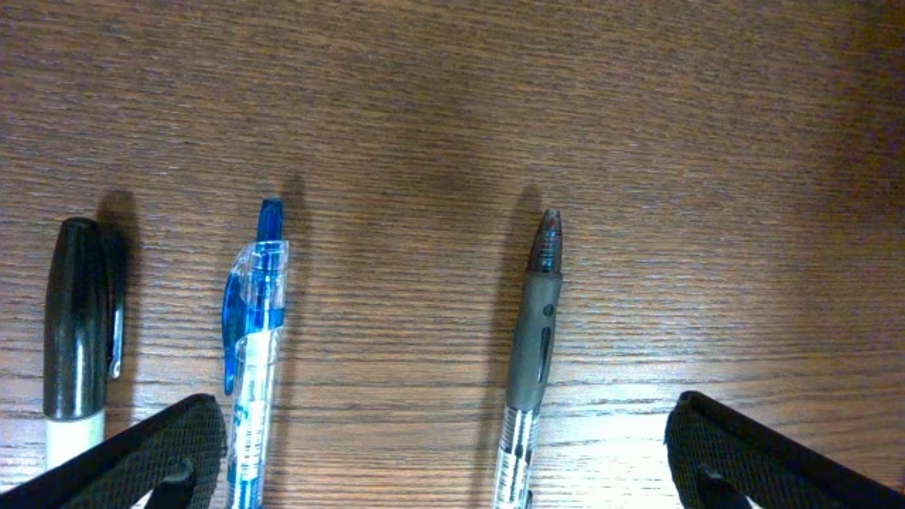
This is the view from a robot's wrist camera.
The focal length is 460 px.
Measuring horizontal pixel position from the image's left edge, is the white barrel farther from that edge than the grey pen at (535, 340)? No.
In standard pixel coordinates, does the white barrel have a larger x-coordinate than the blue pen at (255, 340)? No.
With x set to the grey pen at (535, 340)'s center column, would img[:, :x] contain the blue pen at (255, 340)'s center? Yes.
